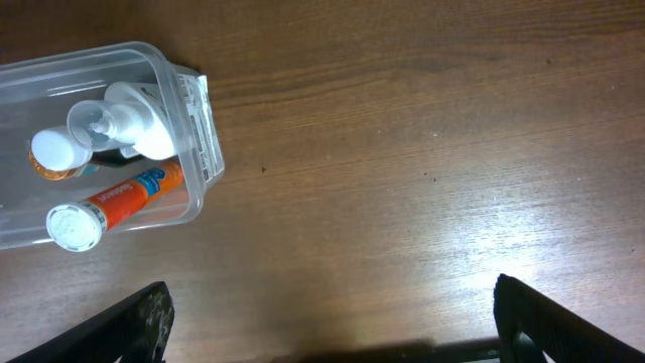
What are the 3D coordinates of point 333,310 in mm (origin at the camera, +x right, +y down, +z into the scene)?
(16, 150, 379)

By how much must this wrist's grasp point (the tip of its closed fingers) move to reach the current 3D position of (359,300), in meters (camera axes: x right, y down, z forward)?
(0.046, 0.103, 0.280)

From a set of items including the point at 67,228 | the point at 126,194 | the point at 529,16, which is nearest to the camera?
the point at 67,228

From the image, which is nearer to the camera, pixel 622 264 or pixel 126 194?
pixel 126 194

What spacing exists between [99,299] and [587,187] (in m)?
0.559

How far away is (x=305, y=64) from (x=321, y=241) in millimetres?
184

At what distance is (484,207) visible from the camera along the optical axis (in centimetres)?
33.8

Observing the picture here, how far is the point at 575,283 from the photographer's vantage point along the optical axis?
1.167ft

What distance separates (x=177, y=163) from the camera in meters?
0.334

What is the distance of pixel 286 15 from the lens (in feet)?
0.985

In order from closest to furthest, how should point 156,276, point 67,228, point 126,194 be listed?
point 67,228, point 126,194, point 156,276

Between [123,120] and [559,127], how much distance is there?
374 mm

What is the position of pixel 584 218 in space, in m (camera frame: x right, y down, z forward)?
(0.274, 0.039, 0.336)

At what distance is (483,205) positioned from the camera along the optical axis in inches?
13.30

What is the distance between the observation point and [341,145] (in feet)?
1.080

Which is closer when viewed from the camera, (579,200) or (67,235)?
(67,235)

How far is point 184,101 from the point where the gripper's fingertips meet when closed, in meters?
0.209

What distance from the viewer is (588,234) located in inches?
13.40

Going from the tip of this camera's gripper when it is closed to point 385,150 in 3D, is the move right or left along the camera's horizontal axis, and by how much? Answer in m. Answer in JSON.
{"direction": "right", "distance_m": 0.066}

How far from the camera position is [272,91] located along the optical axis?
31.9cm

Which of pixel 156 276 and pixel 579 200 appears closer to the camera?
pixel 579 200

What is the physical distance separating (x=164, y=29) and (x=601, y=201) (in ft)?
1.526

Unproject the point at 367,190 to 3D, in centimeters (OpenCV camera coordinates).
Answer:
(5.0, 1.0, 34.0)

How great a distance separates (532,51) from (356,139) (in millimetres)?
180

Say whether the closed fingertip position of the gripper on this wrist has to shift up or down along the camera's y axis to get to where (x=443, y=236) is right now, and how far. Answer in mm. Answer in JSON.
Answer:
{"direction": "down", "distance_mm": 25}

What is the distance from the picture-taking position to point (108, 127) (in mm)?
197

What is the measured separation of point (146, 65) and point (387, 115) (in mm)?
214
